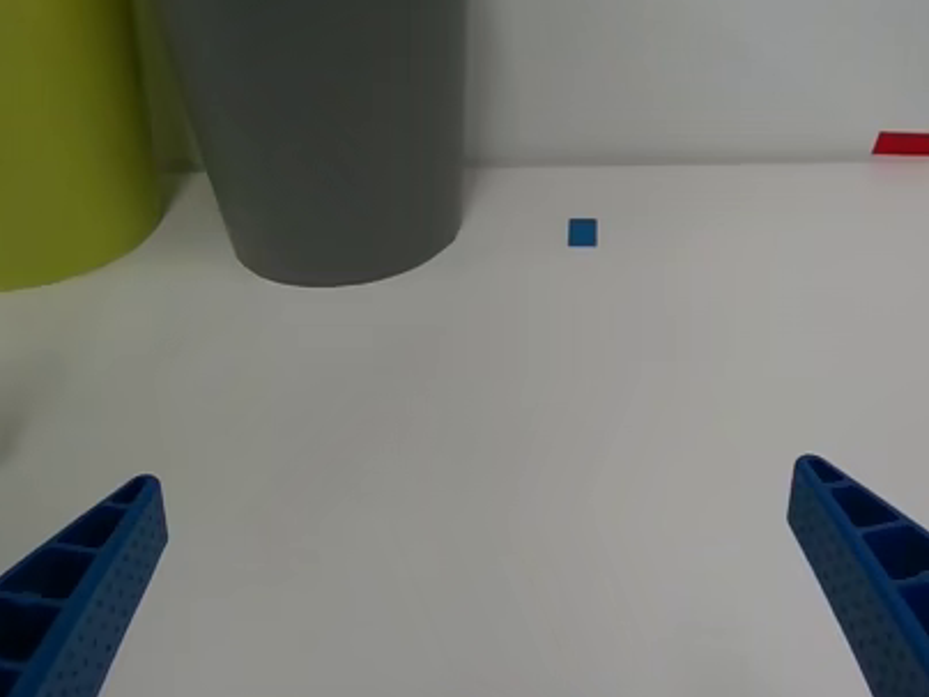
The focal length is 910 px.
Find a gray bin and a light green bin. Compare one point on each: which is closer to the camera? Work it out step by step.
Gray bin: at (334, 67), depth ~ 48.5 cm
Light green bin: at (26, 93), depth ~ 54.8 cm
Depths: 48.5 < 54.8
Answer: gray bin
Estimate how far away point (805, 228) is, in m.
0.572
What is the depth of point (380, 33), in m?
0.480
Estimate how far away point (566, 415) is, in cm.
44.0
